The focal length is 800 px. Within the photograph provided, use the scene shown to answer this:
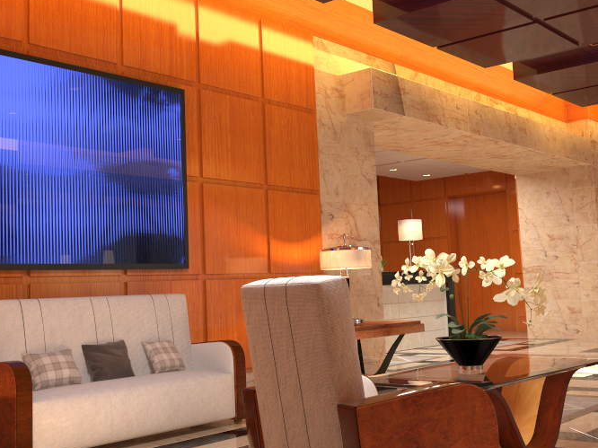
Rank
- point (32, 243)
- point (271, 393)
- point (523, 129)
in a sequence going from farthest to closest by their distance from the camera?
point (523, 129)
point (32, 243)
point (271, 393)

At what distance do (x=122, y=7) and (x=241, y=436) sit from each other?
332 centimetres

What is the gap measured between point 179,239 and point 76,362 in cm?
144

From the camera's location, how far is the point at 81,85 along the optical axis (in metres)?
5.65

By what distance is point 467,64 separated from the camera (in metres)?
10.5

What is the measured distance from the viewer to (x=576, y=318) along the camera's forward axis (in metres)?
12.9

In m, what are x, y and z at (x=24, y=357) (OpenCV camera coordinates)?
(-1.67, 0.81, 4.84)

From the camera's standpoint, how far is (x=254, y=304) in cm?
282

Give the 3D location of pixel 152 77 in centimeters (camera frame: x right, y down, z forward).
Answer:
(-117, -116, 627)

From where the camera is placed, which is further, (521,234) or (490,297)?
(490,297)

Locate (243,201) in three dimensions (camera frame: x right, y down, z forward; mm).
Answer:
(-482, -197, 6929)

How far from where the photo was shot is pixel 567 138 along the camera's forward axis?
12.1 m

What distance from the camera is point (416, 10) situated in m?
6.83

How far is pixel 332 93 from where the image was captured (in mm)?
8156

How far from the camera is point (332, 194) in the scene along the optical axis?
8.00 meters

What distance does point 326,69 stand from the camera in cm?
811

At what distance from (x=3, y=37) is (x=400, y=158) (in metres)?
8.11

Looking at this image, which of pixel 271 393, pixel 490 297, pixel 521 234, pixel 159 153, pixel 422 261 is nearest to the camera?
pixel 271 393

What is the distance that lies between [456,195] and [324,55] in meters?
8.33

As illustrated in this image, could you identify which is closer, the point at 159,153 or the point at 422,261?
the point at 422,261

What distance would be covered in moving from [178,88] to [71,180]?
1307mm

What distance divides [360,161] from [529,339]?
232 inches

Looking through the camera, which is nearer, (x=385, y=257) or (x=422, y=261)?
(x=422, y=261)
